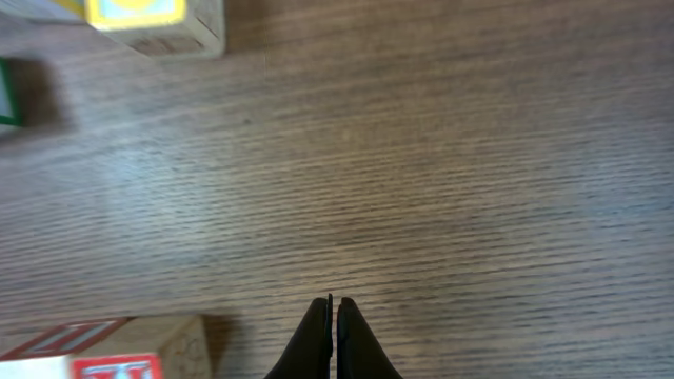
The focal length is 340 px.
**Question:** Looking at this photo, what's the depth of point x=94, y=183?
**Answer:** 136mm.

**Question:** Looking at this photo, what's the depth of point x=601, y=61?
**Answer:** 119mm.

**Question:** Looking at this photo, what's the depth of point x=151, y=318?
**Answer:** 135mm.

